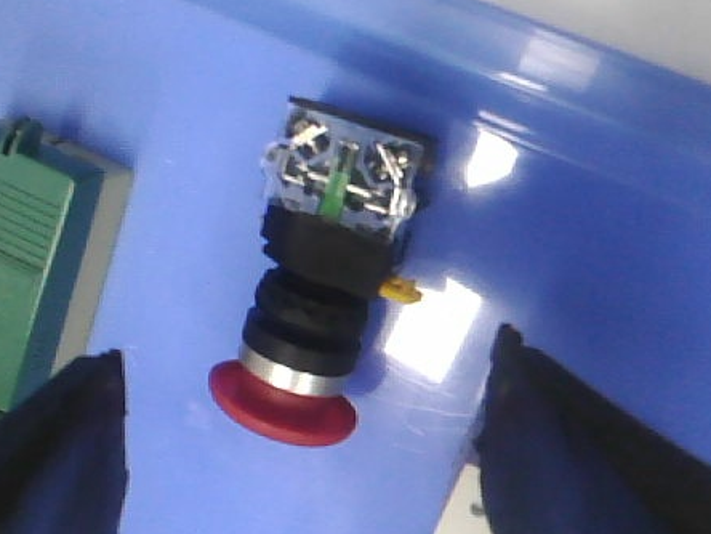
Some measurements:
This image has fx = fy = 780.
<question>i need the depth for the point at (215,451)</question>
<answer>229 mm.</answer>
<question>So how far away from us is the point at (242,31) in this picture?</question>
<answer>203 mm.</answer>
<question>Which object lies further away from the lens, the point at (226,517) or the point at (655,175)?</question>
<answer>The point at (226,517).</answer>
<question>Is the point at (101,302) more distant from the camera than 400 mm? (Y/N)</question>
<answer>N.</answer>
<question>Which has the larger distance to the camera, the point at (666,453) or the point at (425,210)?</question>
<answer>The point at (425,210).</answer>
